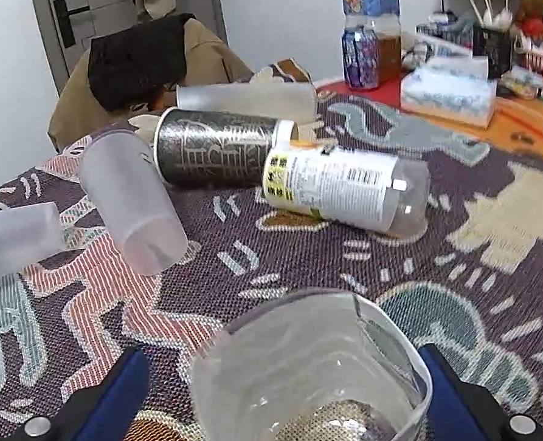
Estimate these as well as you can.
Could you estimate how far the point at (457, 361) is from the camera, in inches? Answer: 7.7 inches
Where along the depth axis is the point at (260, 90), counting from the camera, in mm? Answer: 495 millimetres
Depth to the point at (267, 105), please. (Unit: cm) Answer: 49.8 centimetres
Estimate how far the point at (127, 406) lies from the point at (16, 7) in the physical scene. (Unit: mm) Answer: 1777 millimetres
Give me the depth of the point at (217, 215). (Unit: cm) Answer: 35.5 centimetres
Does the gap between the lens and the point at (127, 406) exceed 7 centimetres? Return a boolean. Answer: true
